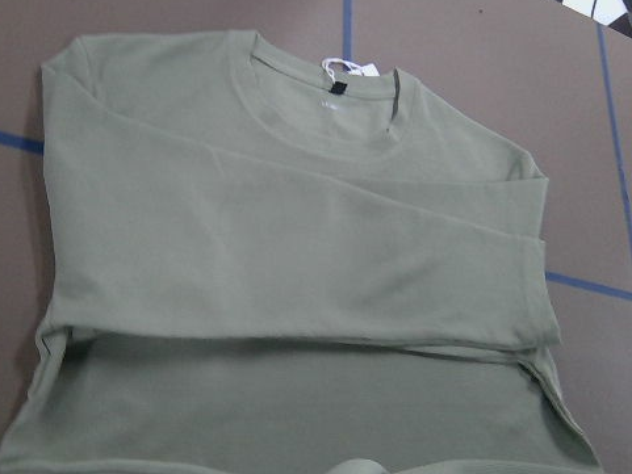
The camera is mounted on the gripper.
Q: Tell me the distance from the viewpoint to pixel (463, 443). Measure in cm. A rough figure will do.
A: ~54 centimeters
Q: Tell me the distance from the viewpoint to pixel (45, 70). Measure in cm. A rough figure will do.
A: ~47 centimeters
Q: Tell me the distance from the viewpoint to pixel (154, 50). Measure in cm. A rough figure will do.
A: ~52 centimeters
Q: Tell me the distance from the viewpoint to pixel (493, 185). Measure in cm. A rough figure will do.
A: ~67 centimeters
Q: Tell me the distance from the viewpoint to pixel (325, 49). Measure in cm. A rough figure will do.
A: ~62 centimeters
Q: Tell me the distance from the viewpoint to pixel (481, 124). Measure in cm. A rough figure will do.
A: ~70 centimeters
